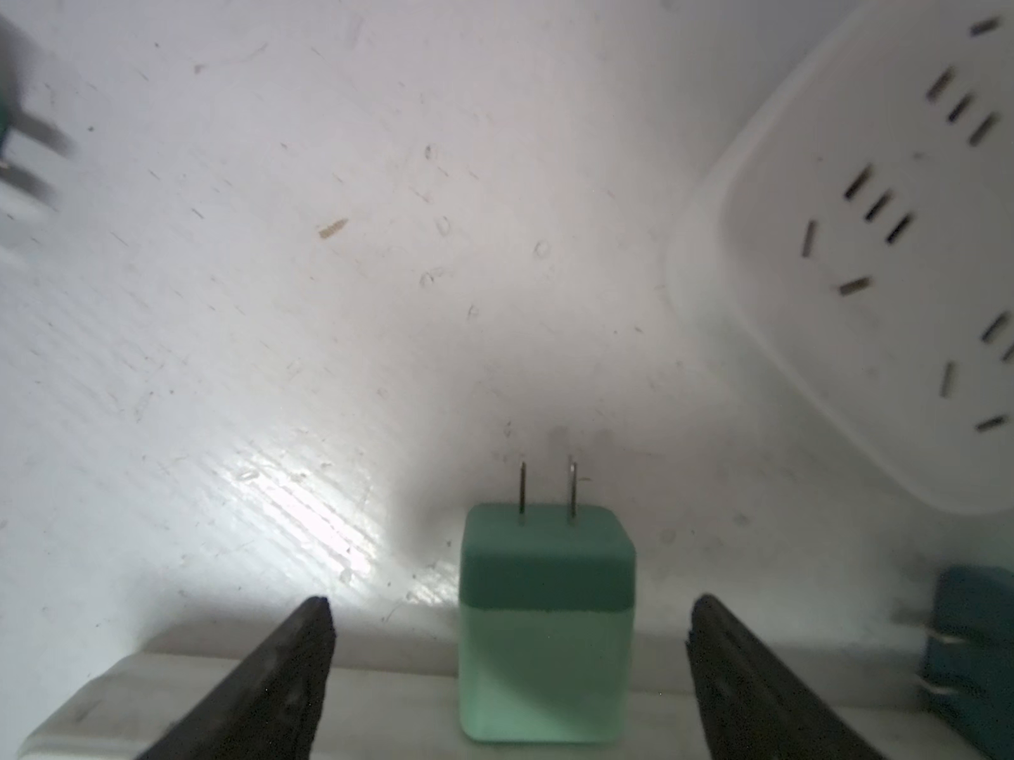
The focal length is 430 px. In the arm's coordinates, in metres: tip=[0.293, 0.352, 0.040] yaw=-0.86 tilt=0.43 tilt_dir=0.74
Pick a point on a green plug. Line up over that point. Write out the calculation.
Green plug: at (547, 626)
Going straight down, the gripper lands at: (507, 610)
Gap right in the image ≈ 0.009 m
Gap up in the image ≈ -0.004 m
Image right, in the arm's axes = (cos(yaw), sin(yaw)) = (cos(-0.86), sin(-0.86)) = (0.652, -0.758)
Image up, in the arm's axes = (-sin(yaw), cos(yaw)) = (0.758, 0.652)
Move = gap right · image right + gap up · image up = 0.009 · (0.652, -0.758) + (-0.004) · (0.758, 0.652) = (0.003, -0.009) m
New position = tip + move = (0.293, 0.352) + (0.003, -0.009) = (0.296, 0.343) m
Length of the move = √(0.003² + (-0.009)²) = 0.009 m
Lined up to begin with (within 0.02 m)? 0.009 < 0.02, so yes
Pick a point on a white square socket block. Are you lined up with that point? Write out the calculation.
White square socket block: at (926, 263)
Going straight down, the gripper lands at: (507, 610)
Gap right in the image ≈ 0.088 m
Gap up in the image ≈ 0.072 m
Image right, in the arm's axes = (cos(yaw), sin(yaw)) = (cos(-0.86), sin(-0.86)) = (0.652, -0.758)
Image up, in the arm's axes = (-sin(yaw), cos(yaw)) = (0.758, 0.652)
Move = gap right · image right + gap up · image up = 0.088 · (0.652, -0.758) + 0.072 · (0.758, 0.652) = (0.112, -0.020) m
New position = tip + move = (0.293, 0.352) + (0.112, -0.020) = (0.405, 0.332) m
Length of the move = √(0.112² + (-0.020)²) = 0.114 m
Lined up (within 0.02 m)? 0.114 ≥ 0.02, so no
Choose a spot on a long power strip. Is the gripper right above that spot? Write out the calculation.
Long power strip: at (102, 707)
Going straight down, the gripper lands at: (507, 610)
Gap right in the image ≈ -0.095 m
Gap up in the image ≈ -0.022 m
Image right, in the arm's axes = (cos(yaw), sin(yaw)) = (cos(-0.86), sin(-0.86)) = (0.652, -0.758)
Image up, in the arm's axes = (-sin(yaw), cos(yaw)) = (0.758, 0.652)
Move = gap right · image right + gap up · image up = -0.095 · (0.652, -0.758) + (-0.022) · (0.758, 0.652) = (-0.079, 0.058) m
New position = tip + move = (0.293, 0.352) + (-0.079, 0.058) = (0.214, 0.410) m
Length of the move = √((-0.079)² + 0.058²) = 0.098 m
Lined up (within 0.02 m)? 0.098 ≥ 0.02, so no
